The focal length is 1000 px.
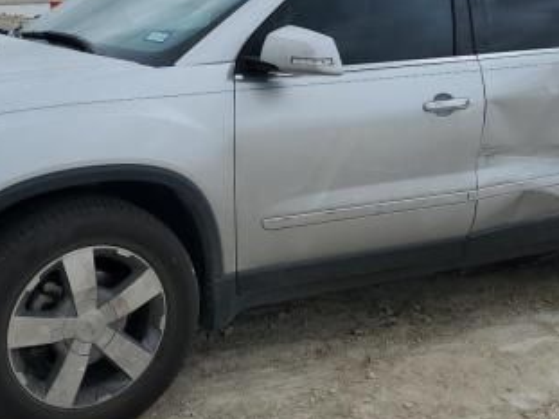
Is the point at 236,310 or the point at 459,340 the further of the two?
the point at 459,340

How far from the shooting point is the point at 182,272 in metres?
3.30

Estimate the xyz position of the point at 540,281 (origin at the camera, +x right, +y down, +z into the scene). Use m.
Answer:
(1.31, 0.36, 5.12)

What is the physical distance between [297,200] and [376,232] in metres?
0.39

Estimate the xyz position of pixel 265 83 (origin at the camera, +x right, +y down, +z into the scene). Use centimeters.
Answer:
(-5, -43, 343)

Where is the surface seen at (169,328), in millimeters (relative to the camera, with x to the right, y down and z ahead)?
(-363, 391, 3331)

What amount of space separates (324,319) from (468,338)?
625 mm

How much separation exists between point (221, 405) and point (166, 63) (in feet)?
4.02

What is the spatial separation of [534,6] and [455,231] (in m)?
1.04

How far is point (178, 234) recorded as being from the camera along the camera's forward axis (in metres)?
3.49

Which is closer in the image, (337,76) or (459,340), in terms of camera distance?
(337,76)

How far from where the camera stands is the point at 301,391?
3738 millimetres

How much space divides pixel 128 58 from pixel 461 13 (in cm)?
138

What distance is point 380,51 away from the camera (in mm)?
3760

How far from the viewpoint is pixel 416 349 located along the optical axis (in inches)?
164

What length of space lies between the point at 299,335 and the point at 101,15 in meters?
1.57

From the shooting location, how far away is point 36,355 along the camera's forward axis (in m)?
3.21

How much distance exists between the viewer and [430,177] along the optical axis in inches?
151

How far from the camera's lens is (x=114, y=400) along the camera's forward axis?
327cm

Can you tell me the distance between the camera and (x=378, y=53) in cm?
375
